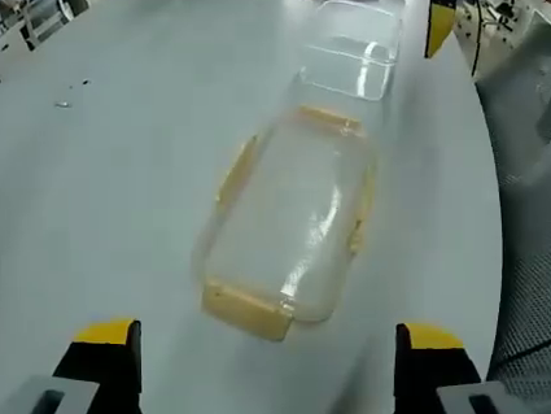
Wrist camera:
Prompt: i need the depth for the container near (278,247)
Answer in millimeters. Roughly is fine. Spell it out.
Response: One hundred ninety-eight millimetres

Prompt: the container near (278,247) how wide
Answer in millimeters. Roughly is fine. Spell it out.
Response: One hundred eighteen millimetres

